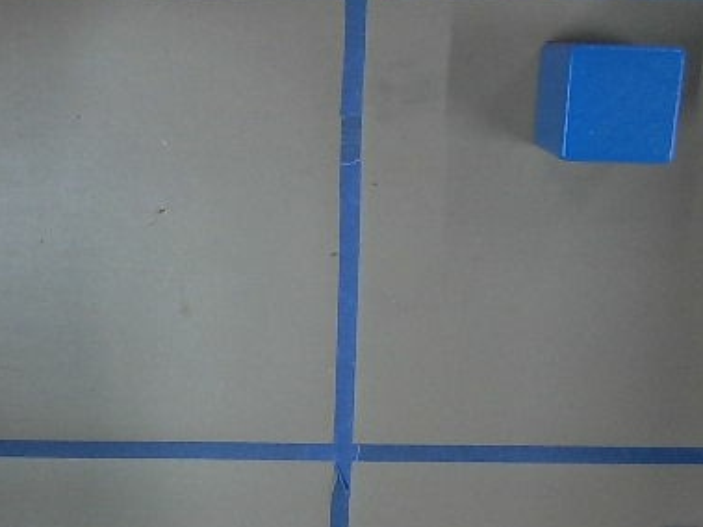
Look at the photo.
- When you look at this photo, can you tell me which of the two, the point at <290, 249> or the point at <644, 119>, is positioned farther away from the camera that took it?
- The point at <290, 249>.
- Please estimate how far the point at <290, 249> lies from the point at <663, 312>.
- Roughly 194 mm.
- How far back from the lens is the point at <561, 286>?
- Roughly 444 mm.
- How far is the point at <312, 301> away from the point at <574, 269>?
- Roughly 134 mm.
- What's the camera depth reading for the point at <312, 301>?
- Roughly 441 mm.
